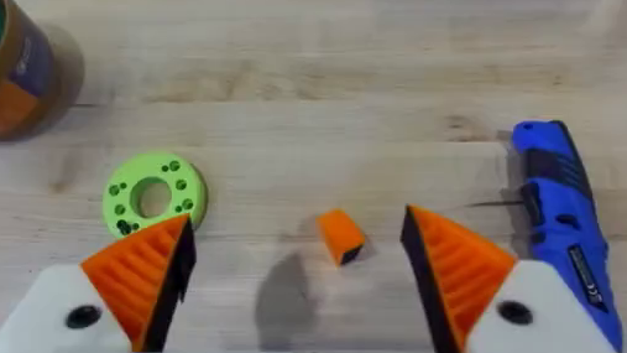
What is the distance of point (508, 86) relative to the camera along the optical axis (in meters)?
0.438

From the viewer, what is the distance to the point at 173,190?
395 mm

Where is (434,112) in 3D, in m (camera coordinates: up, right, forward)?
(0.060, 0.113, 0.433)

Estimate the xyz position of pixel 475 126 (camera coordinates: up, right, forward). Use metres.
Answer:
(0.046, 0.150, 0.428)

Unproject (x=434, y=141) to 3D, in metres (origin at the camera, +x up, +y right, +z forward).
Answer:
(0.032, 0.111, 0.425)

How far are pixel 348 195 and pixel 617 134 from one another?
0.250m

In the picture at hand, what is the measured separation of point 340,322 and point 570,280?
0.591 ft

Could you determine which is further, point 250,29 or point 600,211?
point 250,29

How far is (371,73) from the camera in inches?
17.52

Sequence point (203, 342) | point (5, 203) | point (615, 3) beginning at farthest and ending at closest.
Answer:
point (615, 3)
point (5, 203)
point (203, 342)

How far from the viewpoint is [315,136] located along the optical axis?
428 millimetres

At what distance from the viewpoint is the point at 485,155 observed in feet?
1.378

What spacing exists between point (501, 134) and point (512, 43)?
0.096 m

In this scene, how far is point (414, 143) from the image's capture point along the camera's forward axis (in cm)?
42.5

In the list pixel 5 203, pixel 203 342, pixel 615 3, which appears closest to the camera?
pixel 203 342

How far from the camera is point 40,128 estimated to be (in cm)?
43.6

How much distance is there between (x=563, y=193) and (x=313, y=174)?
0.206 metres

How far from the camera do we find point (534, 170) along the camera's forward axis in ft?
1.269

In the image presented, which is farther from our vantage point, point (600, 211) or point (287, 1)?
point (287, 1)

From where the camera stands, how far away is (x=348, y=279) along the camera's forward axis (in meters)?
0.392

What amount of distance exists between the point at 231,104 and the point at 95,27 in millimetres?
175

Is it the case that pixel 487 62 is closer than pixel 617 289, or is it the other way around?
pixel 617 289

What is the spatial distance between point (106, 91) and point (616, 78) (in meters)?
0.490
